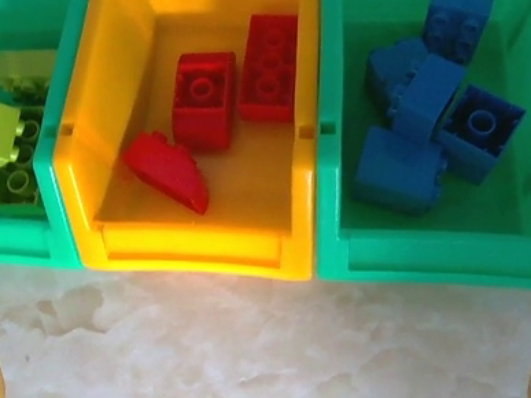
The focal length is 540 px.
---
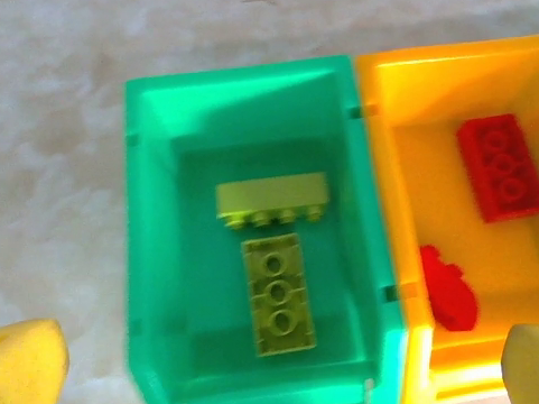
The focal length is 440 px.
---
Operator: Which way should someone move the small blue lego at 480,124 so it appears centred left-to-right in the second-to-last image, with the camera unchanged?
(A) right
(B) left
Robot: B
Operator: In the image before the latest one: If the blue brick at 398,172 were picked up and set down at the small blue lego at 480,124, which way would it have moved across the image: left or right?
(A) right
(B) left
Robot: A
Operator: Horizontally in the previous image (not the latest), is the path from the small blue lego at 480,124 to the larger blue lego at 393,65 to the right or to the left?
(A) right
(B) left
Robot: B
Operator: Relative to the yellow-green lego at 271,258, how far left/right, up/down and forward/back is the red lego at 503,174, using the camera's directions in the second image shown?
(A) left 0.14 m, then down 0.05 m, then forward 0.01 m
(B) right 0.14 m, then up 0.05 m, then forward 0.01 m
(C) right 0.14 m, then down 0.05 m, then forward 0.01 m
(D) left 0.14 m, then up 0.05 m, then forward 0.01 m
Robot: B
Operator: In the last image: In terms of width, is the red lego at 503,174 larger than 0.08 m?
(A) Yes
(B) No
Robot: B
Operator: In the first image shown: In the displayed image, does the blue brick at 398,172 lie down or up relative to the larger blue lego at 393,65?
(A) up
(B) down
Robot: B
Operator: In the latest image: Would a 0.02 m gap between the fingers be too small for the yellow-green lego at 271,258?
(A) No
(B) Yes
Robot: B
